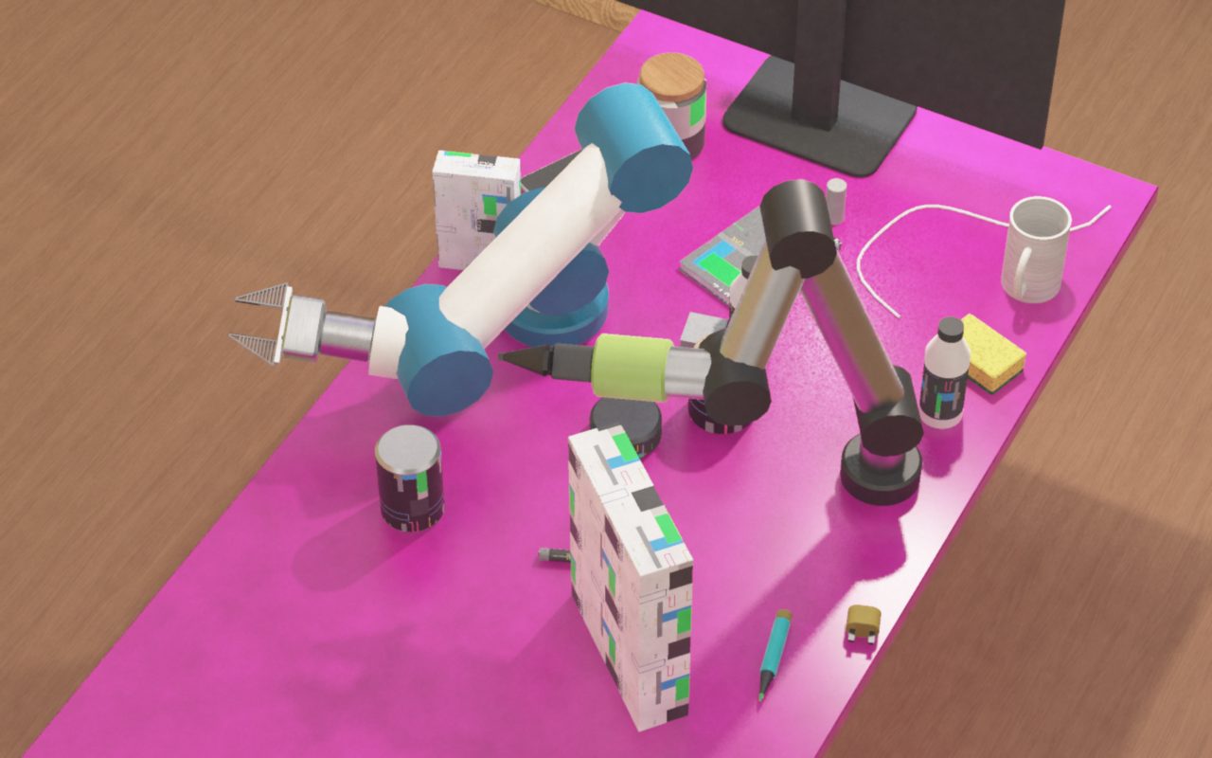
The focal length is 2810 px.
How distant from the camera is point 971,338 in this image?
3376 mm

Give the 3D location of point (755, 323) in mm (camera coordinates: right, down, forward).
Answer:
(157, -58, 2964)

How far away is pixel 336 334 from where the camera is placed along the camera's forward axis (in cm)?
323.3

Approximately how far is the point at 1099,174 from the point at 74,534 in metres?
1.580

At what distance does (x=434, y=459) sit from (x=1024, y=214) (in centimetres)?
81.7

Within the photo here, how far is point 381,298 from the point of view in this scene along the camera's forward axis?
444.3cm

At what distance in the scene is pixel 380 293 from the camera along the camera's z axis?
14.603 ft

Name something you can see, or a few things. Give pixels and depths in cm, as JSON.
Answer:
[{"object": "box", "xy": [630, 575], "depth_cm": 287.1}, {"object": "mug", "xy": [1035, 249], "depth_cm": 339.4}]

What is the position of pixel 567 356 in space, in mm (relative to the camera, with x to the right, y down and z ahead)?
(-41, -24, 3017)

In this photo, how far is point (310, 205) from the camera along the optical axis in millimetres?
4586

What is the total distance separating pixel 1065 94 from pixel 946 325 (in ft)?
5.355

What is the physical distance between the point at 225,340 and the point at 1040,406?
126.2 centimetres

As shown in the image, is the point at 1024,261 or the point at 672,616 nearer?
the point at 672,616

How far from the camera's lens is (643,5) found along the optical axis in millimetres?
3709

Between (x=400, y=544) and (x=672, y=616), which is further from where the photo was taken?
(x=400, y=544)

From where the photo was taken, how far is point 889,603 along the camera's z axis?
123.98 inches

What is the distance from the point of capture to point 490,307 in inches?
127.45
